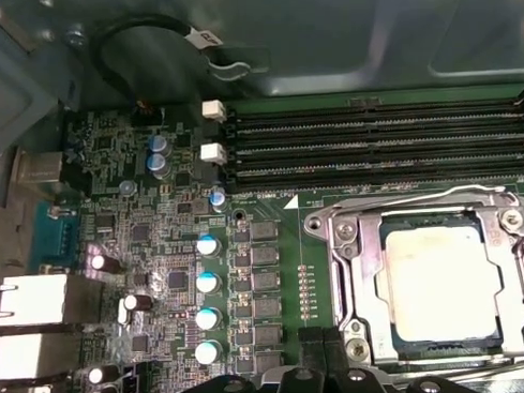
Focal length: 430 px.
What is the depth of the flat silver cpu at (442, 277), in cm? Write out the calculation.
Actual size ≈ 4.4 cm
Edge pixels: (441, 226), (444, 340)
Apparent size = √((444 - 441)² + (340 - 226)²) = 114 px
Distance = focal length · actual size / apparent size = 430 · 4.4 / 114 = 16.6 cm
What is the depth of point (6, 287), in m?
0.147
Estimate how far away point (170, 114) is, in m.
0.201
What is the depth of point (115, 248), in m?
0.181
